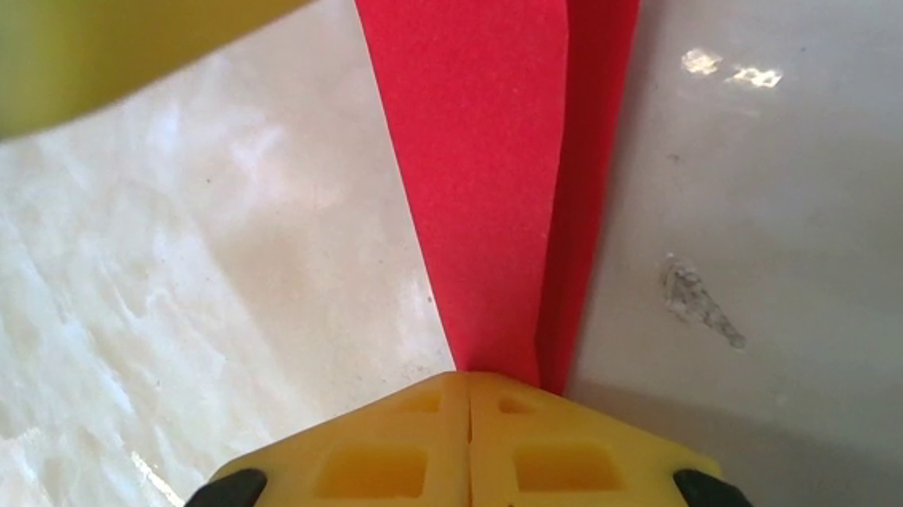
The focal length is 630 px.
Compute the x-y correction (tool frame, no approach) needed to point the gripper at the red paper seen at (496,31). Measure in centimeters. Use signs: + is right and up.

(0.3, 5.2)

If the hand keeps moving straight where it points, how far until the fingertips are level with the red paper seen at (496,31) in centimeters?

1.6

